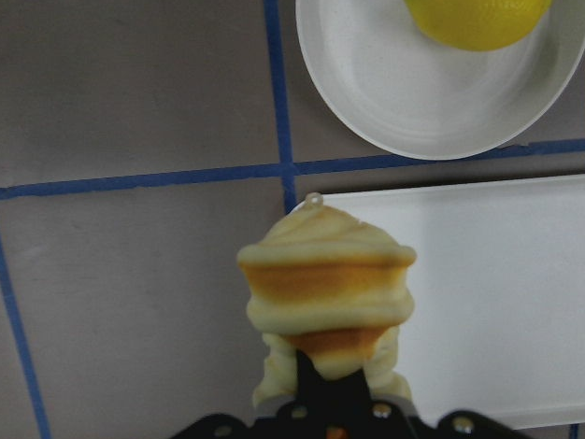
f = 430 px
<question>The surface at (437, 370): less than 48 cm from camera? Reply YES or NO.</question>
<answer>YES</answer>
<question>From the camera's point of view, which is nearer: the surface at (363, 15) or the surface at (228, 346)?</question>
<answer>That's the surface at (363, 15).</answer>
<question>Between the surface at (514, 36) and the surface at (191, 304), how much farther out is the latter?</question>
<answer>Roughly 9.7 cm.</answer>
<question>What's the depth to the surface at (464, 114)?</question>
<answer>Approximately 32.1 cm.</answer>
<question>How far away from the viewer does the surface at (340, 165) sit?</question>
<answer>Depth: 33.6 cm.</answer>
